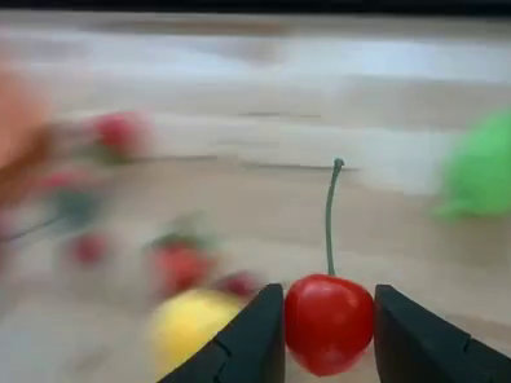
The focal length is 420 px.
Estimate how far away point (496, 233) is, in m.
0.255
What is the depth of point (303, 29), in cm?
32.4
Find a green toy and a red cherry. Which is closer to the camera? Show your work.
Green toy: at (494, 163), depth ≈ 22.2 cm
Red cherry: at (327, 322), depth ≈ 10.1 cm
Comparison: 10.1 < 22.2
Answer: red cherry
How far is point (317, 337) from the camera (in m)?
0.101
